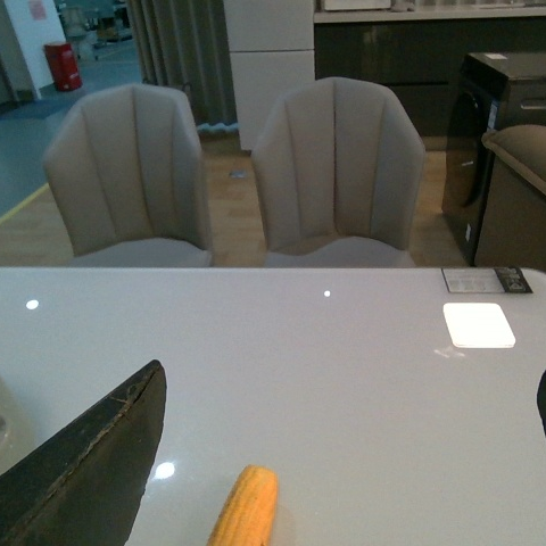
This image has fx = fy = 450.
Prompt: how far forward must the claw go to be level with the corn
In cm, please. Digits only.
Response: 14.1

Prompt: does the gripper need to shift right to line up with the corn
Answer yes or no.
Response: no

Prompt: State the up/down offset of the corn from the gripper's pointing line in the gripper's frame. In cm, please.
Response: 28.7 down

